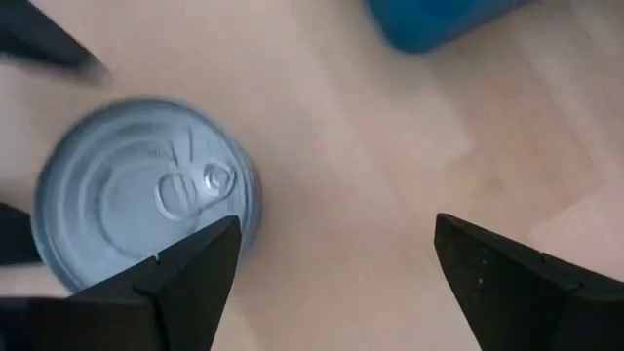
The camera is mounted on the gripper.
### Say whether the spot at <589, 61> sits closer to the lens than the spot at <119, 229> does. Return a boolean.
False

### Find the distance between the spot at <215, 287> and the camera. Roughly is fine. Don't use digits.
Eighty-six millimetres.

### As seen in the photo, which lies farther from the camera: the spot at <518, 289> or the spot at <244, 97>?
The spot at <244, 97>.

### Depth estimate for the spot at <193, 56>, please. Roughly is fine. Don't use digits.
One hundred sixty-four millimetres.

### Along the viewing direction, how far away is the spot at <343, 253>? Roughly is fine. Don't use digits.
One hundred fifty-three millimetres.

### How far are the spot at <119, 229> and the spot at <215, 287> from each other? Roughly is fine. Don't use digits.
Forty-five millimetres.

